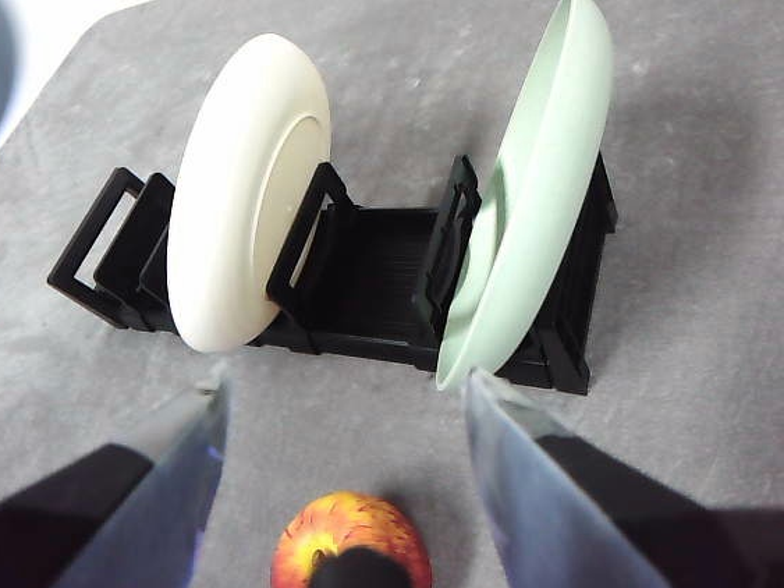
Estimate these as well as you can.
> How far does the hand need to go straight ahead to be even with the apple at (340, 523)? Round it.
4in.
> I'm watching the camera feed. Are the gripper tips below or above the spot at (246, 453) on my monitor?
Above.
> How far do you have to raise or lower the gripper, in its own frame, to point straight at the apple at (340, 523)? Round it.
Down 6in.
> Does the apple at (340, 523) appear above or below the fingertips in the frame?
Below.
